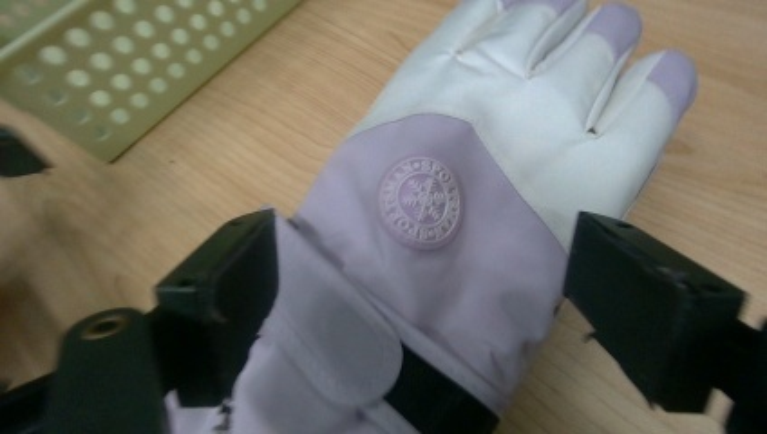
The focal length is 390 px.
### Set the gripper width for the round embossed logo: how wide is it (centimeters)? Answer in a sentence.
The breadth of the round embossed logo is about 2.5 centimetres.

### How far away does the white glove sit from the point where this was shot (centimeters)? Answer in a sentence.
From where the picture was taken, the white glove is about 13.3 centimetres away.

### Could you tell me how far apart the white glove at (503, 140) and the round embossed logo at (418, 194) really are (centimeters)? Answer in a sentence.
The distance of the white glove at (503, 140) from the round embossed logo at (418, 194) is about 3.8 centimetres.

